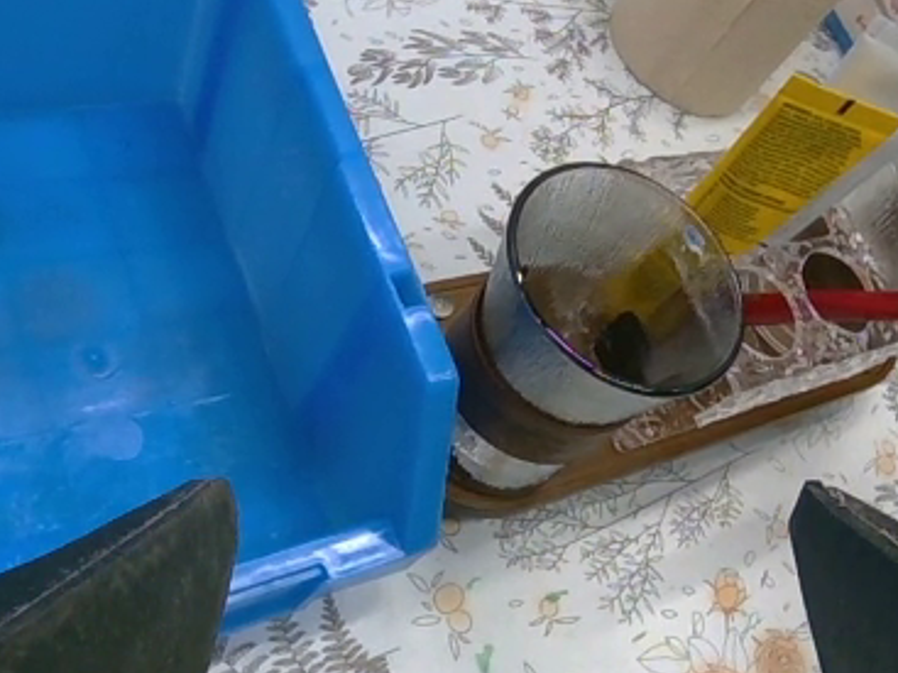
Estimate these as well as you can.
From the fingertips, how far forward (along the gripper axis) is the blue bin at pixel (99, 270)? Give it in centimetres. 18.4 cm
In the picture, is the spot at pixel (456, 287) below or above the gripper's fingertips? above
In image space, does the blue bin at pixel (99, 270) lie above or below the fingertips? above
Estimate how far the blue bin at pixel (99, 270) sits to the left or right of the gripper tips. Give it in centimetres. 16.1 cm to the left
